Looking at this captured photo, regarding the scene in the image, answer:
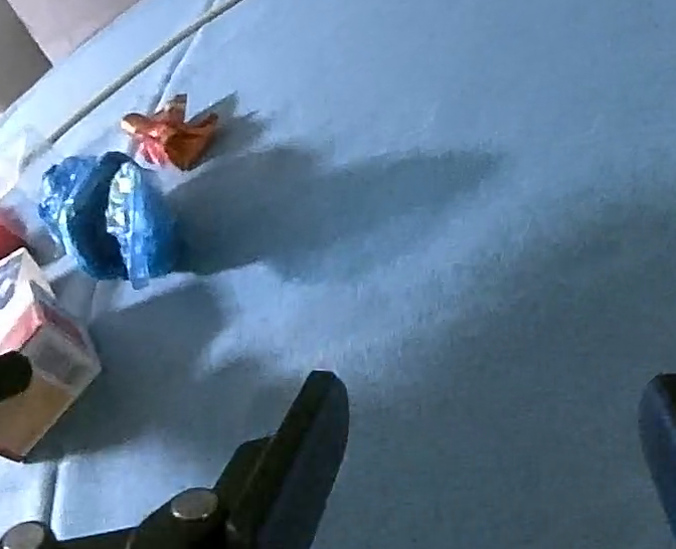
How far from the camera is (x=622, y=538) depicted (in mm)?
151

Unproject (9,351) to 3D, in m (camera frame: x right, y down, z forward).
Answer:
(-0.156, 0.038, 0.261)

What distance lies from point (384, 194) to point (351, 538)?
0.154 meters

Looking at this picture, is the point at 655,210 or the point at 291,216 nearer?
the point at 655,210

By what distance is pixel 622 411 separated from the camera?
0.567 feet

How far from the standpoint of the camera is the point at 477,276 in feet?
0.755

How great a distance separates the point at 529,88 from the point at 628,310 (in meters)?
0.136

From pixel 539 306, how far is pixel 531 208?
4.7 cm

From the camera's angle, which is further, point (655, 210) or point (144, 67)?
point (144, 67)

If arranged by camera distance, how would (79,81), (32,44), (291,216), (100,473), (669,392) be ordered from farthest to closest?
1. (32,44)
2. (79,81)
3. (291,216)
4. (100,473)
5. (669,392)

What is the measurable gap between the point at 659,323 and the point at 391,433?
9.8cm

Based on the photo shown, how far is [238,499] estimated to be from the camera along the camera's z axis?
86mm

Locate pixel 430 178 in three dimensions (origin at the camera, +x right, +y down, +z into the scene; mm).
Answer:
(41, -43, 274)

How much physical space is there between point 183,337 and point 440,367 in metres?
0.134

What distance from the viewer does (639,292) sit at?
0.192 m

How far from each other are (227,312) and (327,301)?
0.179ft

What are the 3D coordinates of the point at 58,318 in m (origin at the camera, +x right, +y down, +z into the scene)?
(-0.146, 0.025, 0.299)

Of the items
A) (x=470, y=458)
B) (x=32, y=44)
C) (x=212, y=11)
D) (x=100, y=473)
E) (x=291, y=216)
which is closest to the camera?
(x=470, y=458)

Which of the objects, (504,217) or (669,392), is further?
(504,217)

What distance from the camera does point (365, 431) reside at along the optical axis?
21.5cm

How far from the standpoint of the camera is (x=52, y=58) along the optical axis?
0.936 metres

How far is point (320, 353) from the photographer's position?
0.246m

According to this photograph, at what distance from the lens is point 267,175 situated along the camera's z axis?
33.8 cm
